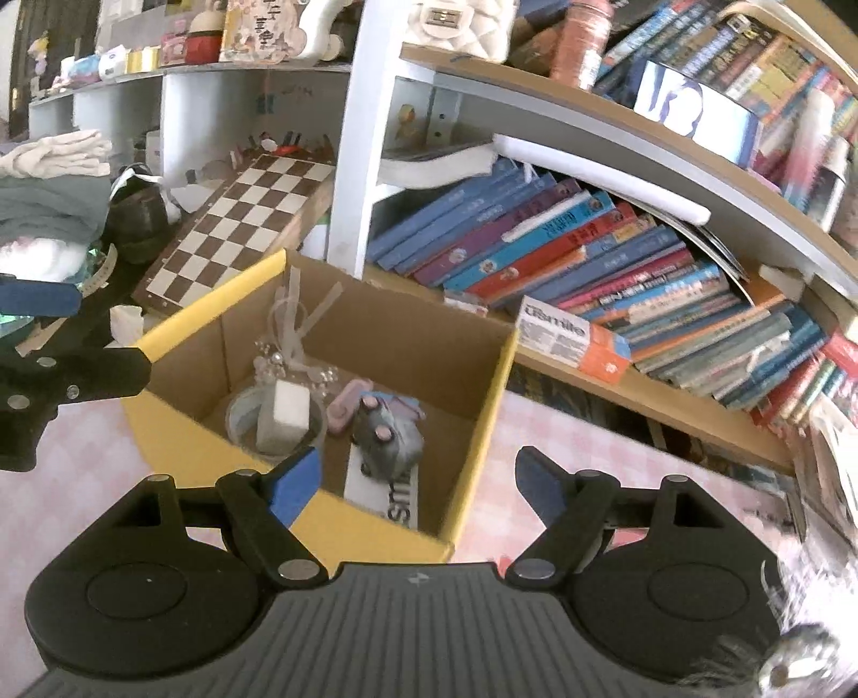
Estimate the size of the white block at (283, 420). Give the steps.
Physical size ≈ 5.8 cm
Edges: (276, 454), (292, 383)
Size in the image = √((292 - 276)² + (454 - 383)²) = 73 px
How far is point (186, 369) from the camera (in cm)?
28.6
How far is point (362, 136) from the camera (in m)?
0.355
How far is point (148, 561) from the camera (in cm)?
4.8
